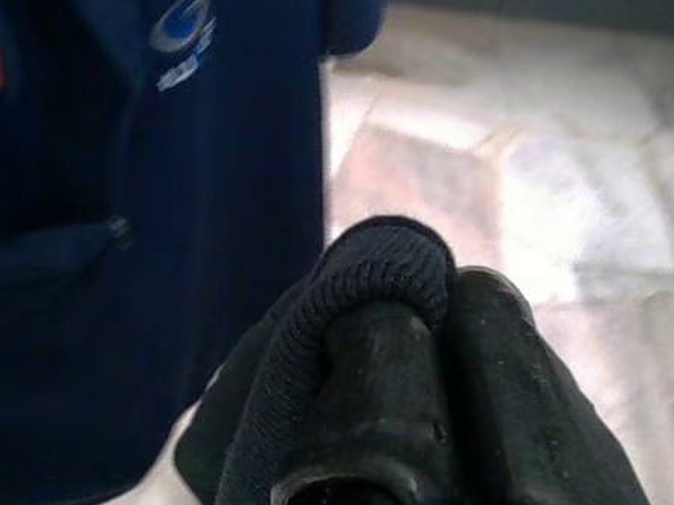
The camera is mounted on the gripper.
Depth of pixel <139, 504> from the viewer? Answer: Roughly 0.74 meters.
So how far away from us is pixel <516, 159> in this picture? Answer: It's roughly 1.00 meters from the lens.
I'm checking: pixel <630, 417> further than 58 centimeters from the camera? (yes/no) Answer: yes
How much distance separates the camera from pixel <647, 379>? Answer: About 0.86 meters.
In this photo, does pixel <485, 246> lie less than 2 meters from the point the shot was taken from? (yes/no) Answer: yes
